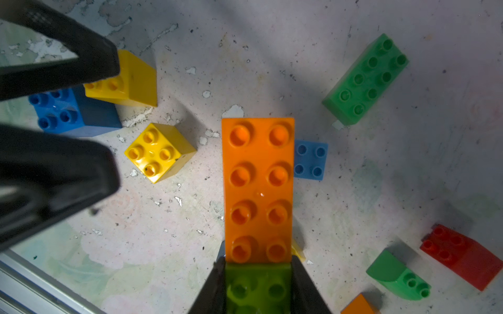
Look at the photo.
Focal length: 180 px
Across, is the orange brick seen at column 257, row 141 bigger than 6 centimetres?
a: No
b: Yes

a

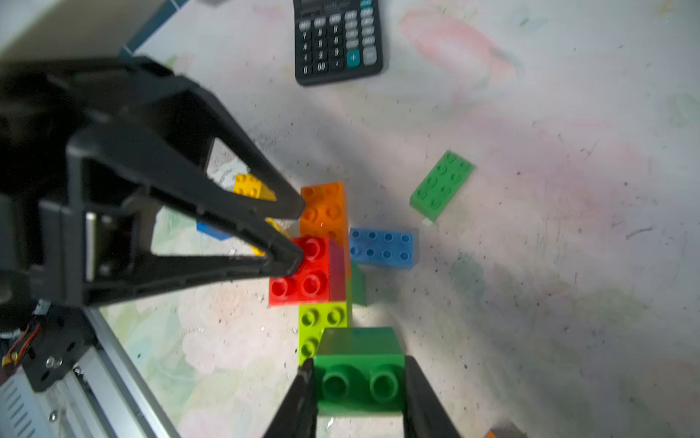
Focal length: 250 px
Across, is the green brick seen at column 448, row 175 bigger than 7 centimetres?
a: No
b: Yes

a

